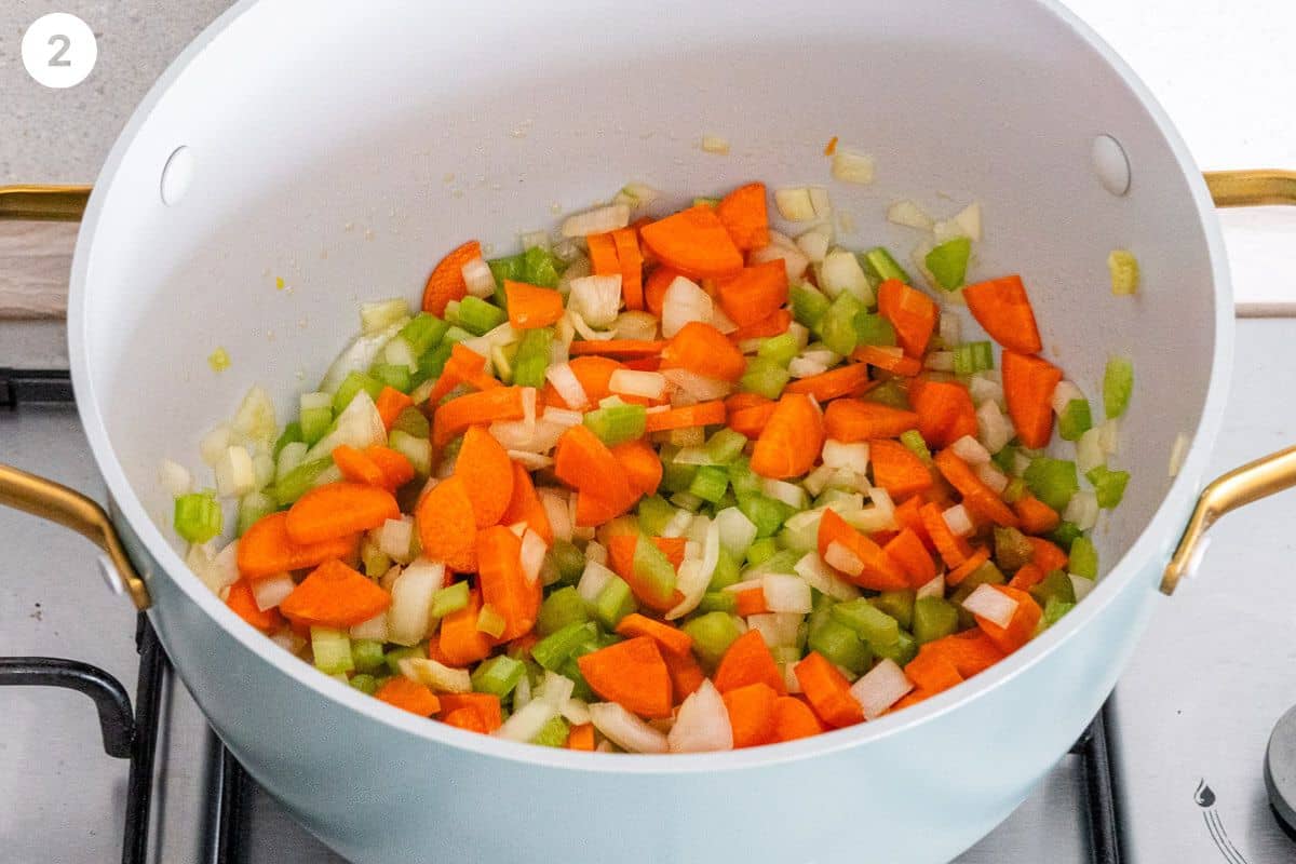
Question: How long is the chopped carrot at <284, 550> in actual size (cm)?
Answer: I'd put the chopped carrot at <284, 550> at 2.8 centimeters.

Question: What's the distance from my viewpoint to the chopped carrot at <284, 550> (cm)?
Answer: I'd say 49.6 centimeters.

